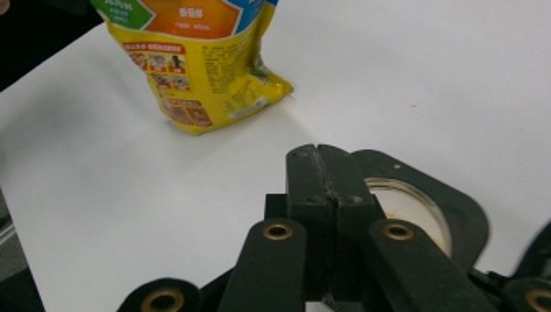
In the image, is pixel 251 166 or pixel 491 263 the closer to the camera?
pixel 491 263

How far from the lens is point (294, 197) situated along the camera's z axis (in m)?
0.084

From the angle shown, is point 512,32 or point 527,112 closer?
point 527,112

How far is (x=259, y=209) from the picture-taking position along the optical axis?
0.269m

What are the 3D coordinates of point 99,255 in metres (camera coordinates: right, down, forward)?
(-0.141, 0.080, 0.289)

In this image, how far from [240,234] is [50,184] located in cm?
21.0

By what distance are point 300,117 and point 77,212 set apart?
8.40 inches

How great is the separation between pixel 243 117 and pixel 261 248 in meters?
0.252

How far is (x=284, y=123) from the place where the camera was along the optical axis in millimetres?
306

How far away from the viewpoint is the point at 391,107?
0.284 m

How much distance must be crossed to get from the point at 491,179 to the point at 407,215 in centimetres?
11.2

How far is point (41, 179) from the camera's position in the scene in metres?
0.354

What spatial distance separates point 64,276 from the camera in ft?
0.941

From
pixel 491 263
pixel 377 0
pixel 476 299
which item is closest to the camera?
pixel 476 299

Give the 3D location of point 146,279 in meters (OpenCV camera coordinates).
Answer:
(-0.094, 0.091, 0.265)

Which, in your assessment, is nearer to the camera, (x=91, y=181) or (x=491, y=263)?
(x=491, y=263)

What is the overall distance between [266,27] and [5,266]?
1.293 meters

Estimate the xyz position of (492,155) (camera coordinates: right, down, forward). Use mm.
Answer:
(150, -1, 239)

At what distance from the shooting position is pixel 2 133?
41.1cm

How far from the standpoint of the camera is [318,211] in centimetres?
8.1

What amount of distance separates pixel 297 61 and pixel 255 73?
0.065 meters

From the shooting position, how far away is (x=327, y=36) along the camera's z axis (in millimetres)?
349

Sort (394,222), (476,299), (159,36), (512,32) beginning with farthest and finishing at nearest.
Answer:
1. (512,32)
2. (159,36)
3. (394,222)
4. (476,299)
